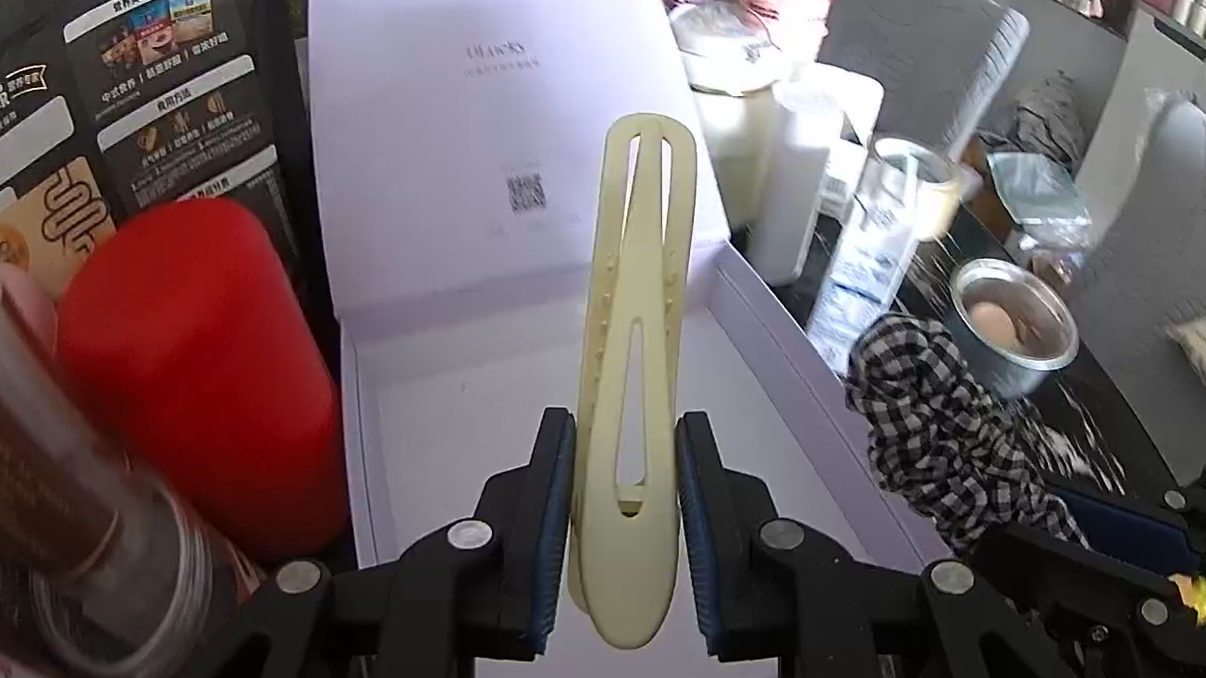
Prompt: With image x growing to the right, if the target is the red canister near (194, 355) and the gripper is at the scrunchie near (936, 430), is the error (target x minus gripper x) positive or negative?
Response: negative

Prompt: If this photo were flipped upside down, would the pale yellow hair clip near (634, 319) appear above the scrunchie near (936, 430)?
Response: no

Prompt: If the pale yellow hair clip near (634, 319) and the red canister near (194, 355) swapped places, which one would move leftward in the picture, the red canister near (194, 355) or the pale yellow hair clip near (634, 319)?
Response: the pale yellow hair clip

Prompt: Trimming the picture strip by strip from its top, does the pale yellow hair clip near (634, 319) survive longer than the scrunchie near (936, 430)?
Response: no

Prompt: To drag the scrunchie near (936, 430) toward the centre of the photo, which way should it be pulled, right or left?
Response: left

